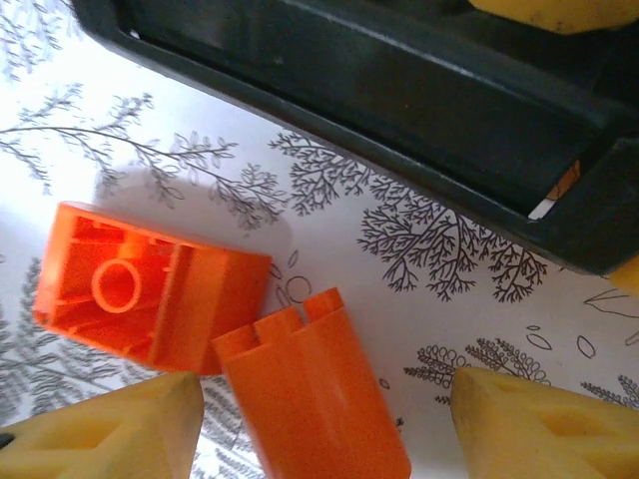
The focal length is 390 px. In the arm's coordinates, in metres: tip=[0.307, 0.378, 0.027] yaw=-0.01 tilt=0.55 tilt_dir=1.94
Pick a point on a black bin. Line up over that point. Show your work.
Black bin: at (399, 90)
Spot straight below the gripper: (327, 387)
Error right in the picture ≈ 0.019 m
Error up in the picture ≈ 0.057 m
Picture right, in the arm's axes = (cos(yaw), sin(yaw)) = (cos(-0.01), sin(-0.01)) = (1.000, -0.010)
Picture up, in the arm's axes = (-sin(yaw), cos(yaw)) = (0.010, 1.000)
Move = error right * picture right + error up * picture up = 0.019 * (1.000, -0.010) + 0.057 * (0.010, 1.000) = (0.020, 0.057) m
New position = tip + move = (0.307, 0.378) + (0.020, 0.057) = (0.327, 0.435) m
Length of the move = sqrt(0.020^2 + 0.057^2) = 0.060 m
Lined up already (within 0.02 m)? 0.060 >= 0.02, so no
